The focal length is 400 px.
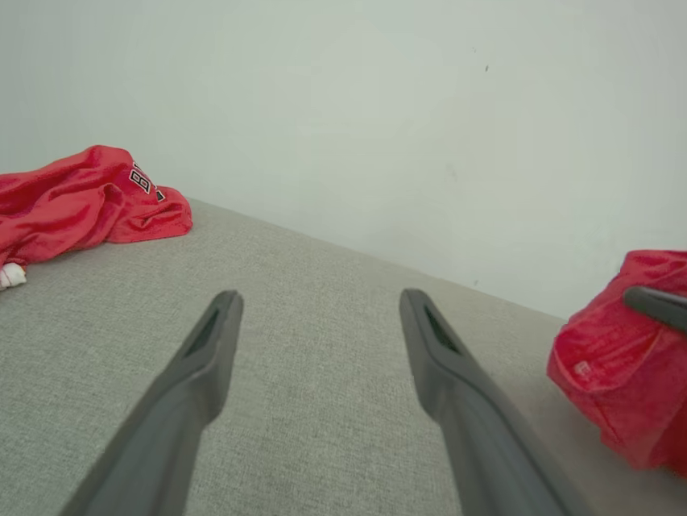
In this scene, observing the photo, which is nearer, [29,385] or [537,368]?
[29,385]

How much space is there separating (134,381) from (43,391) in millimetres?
43

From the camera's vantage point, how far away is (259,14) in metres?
0.572

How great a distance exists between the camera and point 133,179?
35.9 cm

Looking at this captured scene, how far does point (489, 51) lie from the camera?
586 millimetres

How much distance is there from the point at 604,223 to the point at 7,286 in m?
0.802

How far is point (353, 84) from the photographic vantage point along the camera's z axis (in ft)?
2.009

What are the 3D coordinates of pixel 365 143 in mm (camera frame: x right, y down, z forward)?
(36, -187, 654)

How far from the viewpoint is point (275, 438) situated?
0.212 metres

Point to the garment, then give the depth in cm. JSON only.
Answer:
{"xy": [657, 366], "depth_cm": 18.1}

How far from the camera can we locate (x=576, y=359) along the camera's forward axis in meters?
0.200

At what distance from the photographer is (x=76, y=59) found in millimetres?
608

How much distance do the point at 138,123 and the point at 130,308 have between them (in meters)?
0.523

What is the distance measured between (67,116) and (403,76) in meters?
0.583

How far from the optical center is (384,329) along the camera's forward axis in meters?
0.325

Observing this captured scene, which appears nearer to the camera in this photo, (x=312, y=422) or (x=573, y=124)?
(x=312, y=422)

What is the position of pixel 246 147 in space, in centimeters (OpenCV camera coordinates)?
(-16.6, -18.9, 66.5)

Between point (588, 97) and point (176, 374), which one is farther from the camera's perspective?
point (588, 97)
